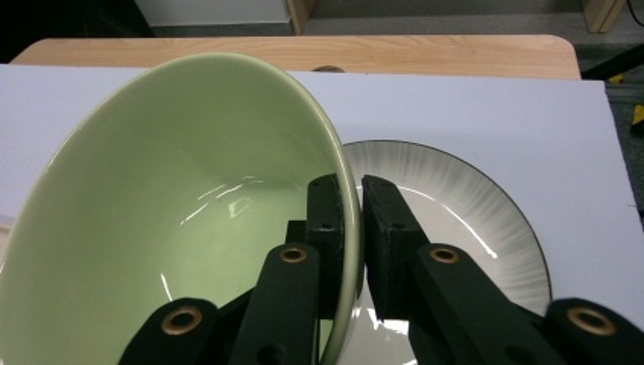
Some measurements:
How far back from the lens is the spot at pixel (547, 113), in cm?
The camera is 25.8cm from the spot at pixel (547, 113).
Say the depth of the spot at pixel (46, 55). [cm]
Its depth is about 51.8cm.
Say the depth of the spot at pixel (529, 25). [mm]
Depth: 1170mm.
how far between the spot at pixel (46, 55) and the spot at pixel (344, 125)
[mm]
They're about 530mm apart.
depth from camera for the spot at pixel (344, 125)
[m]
It's about 0.292m away.
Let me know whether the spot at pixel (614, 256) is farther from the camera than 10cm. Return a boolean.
true
